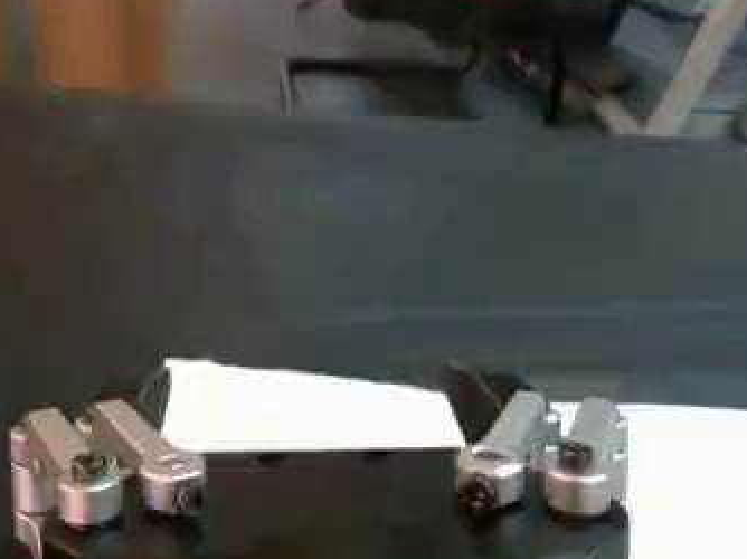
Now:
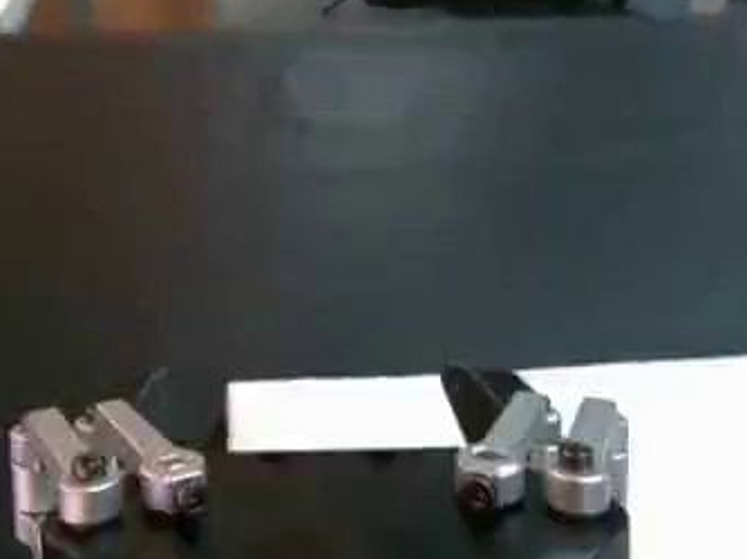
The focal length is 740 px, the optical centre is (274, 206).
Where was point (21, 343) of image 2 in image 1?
out of view
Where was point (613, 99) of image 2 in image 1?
[690, 296]
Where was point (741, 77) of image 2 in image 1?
out of view
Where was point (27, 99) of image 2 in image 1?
out of view
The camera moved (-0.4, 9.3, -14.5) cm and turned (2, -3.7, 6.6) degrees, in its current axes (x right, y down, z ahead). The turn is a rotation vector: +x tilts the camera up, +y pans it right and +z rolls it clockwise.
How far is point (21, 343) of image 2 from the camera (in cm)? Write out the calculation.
Same point in image 1: out of view, so can't triangulate
Depth ≈ 31.1 cm
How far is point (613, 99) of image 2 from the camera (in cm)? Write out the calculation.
Same point in image 1: (690, 296)
Lens distortion: small
Without the rotation = (690, 296) rotated by (-2, 3.7, -6.6) degrees = (767, 273)
Parallax in y = 273 - 99 = 174 px
Pixels from centre = 273 - 206 = 67 px
Depth = (focal length · move down - pixels from centre · move ahead) / parallax = (740 · 9.3 - 67 · (-14.5)) / 174 = (6882 - (-971.5)) / 174 = 7853.5 / 174 = 45.1 cm
